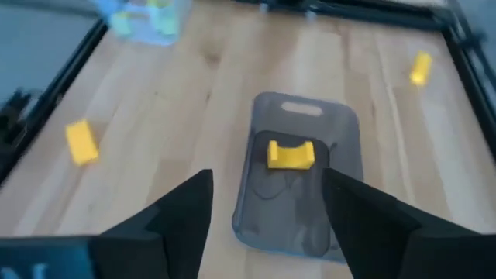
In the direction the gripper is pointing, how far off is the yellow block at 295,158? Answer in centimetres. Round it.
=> 24 cm in the pointing direction.
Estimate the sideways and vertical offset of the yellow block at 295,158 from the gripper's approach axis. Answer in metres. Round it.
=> It's 0.06 m to the right and 0.10 m down.
